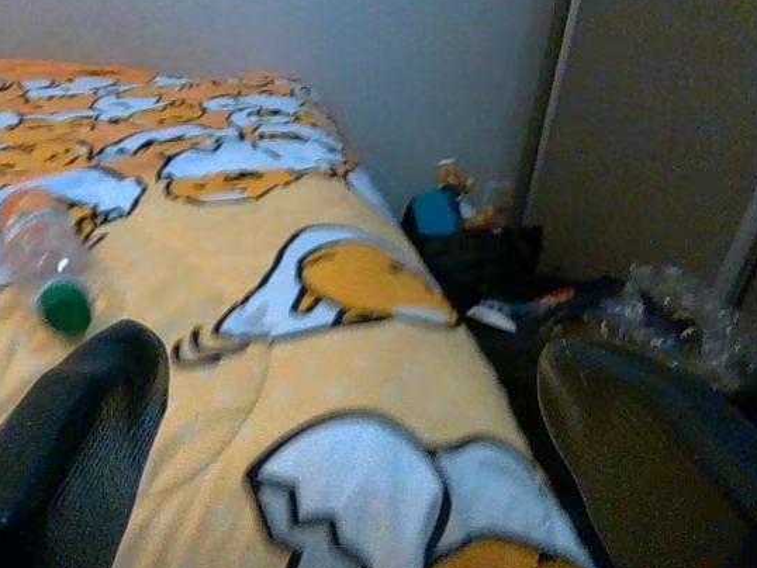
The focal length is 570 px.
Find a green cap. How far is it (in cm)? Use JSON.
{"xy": [65, 307], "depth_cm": 31.6}
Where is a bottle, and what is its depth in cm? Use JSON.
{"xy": [38, 238], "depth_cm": 37.5}
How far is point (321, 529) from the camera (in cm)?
25.6
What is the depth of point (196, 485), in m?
0.26
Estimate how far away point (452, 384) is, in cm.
32.0
